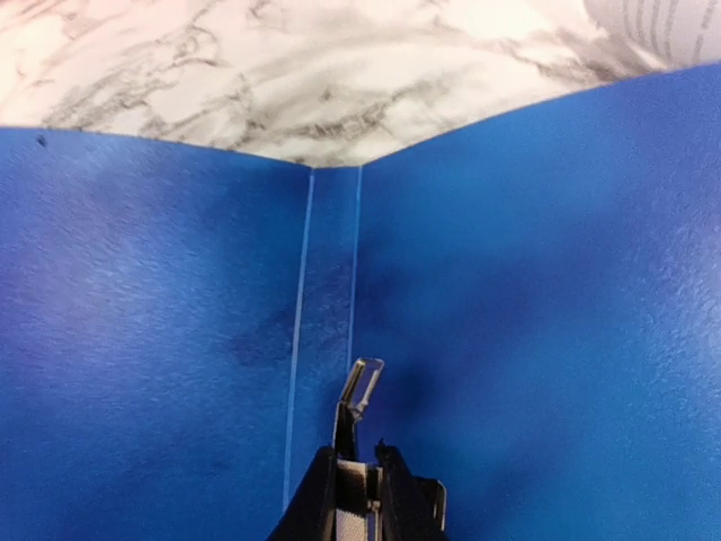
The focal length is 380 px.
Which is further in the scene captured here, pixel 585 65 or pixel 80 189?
pixel 585 65

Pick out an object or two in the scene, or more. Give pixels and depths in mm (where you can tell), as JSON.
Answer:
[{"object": "metal clip", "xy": [363, 386], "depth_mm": 114}, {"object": "printed paper", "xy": [665, 23]}]

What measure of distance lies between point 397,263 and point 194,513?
0.114 m

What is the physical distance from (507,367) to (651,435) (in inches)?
3.04

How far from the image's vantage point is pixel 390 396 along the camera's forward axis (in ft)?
0.394

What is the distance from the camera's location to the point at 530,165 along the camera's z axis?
153 millimetres

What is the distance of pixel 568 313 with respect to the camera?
13.4 centimetres

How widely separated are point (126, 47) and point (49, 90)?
54 mm

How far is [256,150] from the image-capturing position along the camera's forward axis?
14.8 cm

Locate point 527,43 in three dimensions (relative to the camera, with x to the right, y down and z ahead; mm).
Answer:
(98, -128, 182)

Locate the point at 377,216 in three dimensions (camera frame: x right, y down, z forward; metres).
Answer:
(0.008, -0.018, 0.141)

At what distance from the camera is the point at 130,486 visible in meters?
0.105

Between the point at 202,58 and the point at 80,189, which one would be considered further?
the point at 202,58

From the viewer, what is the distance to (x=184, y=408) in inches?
4.56

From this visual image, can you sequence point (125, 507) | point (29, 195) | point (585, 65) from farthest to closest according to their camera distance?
point (585, 65) > point (29, 195) > point (125, 507)

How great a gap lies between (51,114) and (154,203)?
4.08 inches

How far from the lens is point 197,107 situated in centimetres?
15.4

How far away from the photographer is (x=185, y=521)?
103mm
